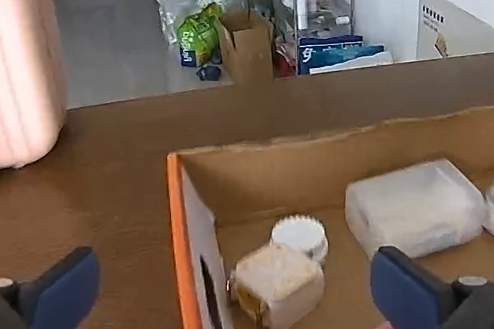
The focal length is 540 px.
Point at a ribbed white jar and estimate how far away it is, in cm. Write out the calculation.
Location: (300, 237)
Edge pixels: (276, 222), (328, 246)
Apparent span = sqrt((328 - 276)**2 + (246 - 222)**2) = 57 px
True span ~ 4.0 cm
Distance from the camera = focal length * true span / apparent span = 540 * 4.0 / 57 = 37.9 cm
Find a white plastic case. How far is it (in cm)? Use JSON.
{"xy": [413, 212], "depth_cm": 33.8}
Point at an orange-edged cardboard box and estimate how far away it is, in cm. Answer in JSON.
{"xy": [178, 219], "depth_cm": 29.8}
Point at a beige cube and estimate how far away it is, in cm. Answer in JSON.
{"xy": [277, 287], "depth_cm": 29.8}
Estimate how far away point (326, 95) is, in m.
0.578
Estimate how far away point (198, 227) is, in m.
0.323
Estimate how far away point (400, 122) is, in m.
0.380
